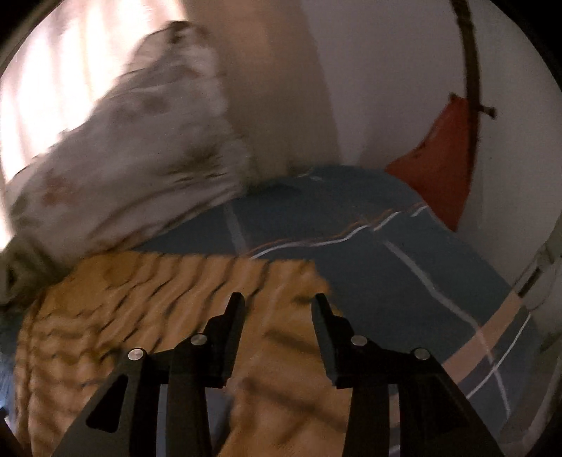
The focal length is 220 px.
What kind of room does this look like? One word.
Bedroom

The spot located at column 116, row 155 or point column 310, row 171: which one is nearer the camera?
the spot located at column 116, row 155

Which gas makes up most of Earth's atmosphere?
Nitrogen

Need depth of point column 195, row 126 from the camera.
~252 mm

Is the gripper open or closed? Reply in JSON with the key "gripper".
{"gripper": "open"}

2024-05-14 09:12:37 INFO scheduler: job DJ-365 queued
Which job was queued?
DJ-365

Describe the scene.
A bed or similar soft surface is covered with dark blue and tan patterned fabric, with a paler patterned piece at the upper left. Behind it is a plain light wall, and something red hangs from a dark post on the right. Two dark gripper fingers reach in from the bottom.

